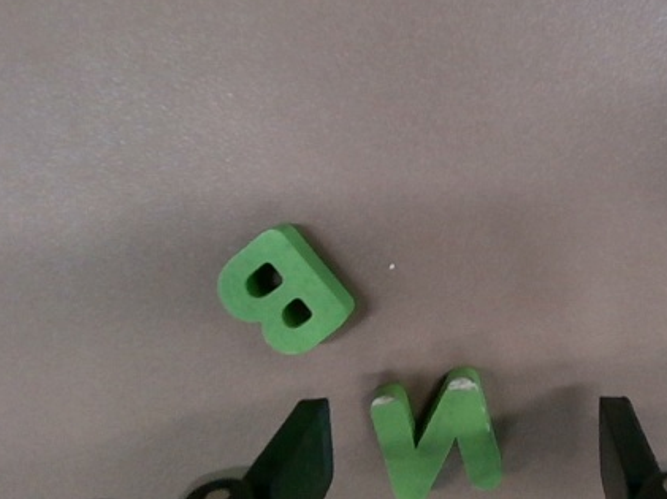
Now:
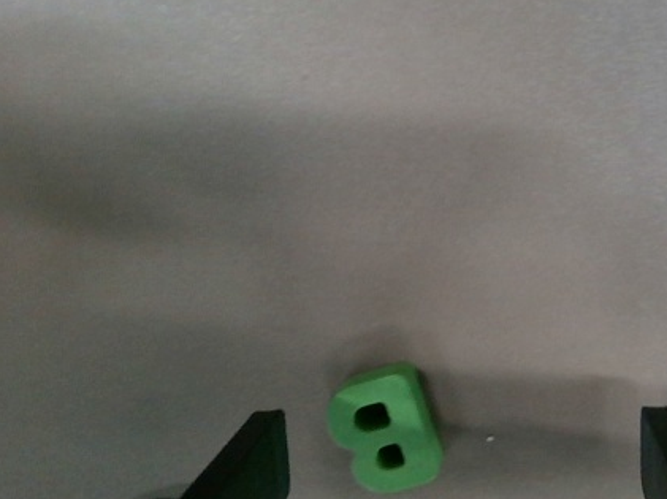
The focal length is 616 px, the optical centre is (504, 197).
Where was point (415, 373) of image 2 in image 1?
[294, 226]
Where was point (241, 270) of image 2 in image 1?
[98, 192]
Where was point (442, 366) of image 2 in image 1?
[320, 212]
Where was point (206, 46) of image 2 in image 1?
out of view
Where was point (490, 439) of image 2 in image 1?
[393, 267]
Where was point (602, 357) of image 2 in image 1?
[466, 143]
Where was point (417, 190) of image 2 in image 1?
[228, 50]
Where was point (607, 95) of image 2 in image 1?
out of view
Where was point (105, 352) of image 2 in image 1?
[3, 324]
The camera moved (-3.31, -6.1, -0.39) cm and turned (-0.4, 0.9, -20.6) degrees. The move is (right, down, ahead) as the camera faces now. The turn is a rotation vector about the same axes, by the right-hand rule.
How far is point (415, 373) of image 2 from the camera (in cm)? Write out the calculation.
In image 1: (294, 226)
Lens distortion: small
Without the rotation = (294, 226) rotated by (0.4, -0.9, 20.6) degrees = (287, 144)
Shift in y = 144 − 373 = -229 px
Pixels from centre = 144 − 197 = -53 px
Depth = (focal length × move down − pixels from centre × move ahead) ÷ shift = (616 × (-6.1) − (-53) × (-0.39)) ÷ (-229) = (-3757.6 − 20.67) ÷ (-229) = -3778.27 ÷ (-229) = 16.5 cm
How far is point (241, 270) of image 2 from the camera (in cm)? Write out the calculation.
In image 1: (98, 192)
Lens distortion: small
Without the rotation = (98, 192) rotated by (0.4, -0.9, 20.6) degrees = (113, 42)
Shift in y = 42 − 270 = -228 px
Pixels from centre = 42 − 197 = -155 px
Depth = (focal length × move down − pixels from centre × move ahead) ÷ shift = (616 × (-6.1) − (-155) × (-0.39)) ÷ (-228) = (-3757.6 − 60.45) ÷ (-228) = -3818.05 ÷ (-228) = 16.7 cm
